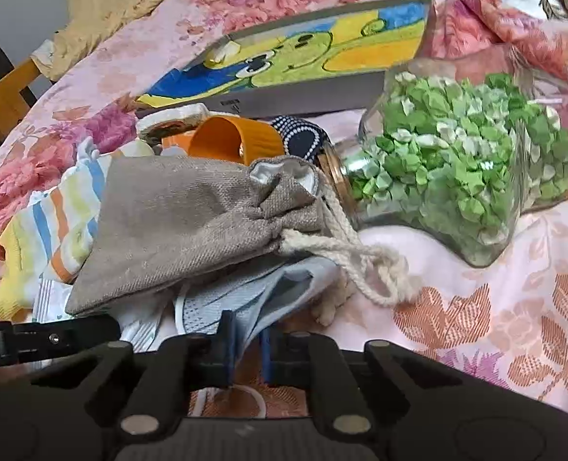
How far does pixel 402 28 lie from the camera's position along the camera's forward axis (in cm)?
39.1

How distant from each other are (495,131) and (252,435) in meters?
0.189

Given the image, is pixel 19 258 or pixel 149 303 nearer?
pixel 149 303

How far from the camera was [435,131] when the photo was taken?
0.628ft

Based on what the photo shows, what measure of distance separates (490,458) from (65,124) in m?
0.562

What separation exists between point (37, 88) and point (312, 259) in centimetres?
92.2

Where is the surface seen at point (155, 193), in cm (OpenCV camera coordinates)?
(-6.6, -1.9, 17.8)

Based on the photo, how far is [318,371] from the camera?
78mm

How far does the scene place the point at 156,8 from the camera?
719mm

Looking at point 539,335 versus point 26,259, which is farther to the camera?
point 26,259

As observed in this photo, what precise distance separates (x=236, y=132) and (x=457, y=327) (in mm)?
160

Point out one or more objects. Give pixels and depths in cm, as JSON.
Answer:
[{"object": "orange cup", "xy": [233, 140], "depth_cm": 21.0}, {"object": "light blue-grey cloth", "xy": [256, 293], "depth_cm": 14.7}, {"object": "grey pouch", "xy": [189, 220], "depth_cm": 17.3}]

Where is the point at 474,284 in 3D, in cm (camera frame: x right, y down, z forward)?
(9.8, 2.7, 16.6)

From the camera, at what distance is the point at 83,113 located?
0.469 m

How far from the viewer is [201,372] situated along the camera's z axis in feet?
0.283

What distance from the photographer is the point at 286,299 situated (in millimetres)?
139

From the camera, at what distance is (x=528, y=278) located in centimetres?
15.2

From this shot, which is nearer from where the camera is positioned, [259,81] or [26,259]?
[26,259]
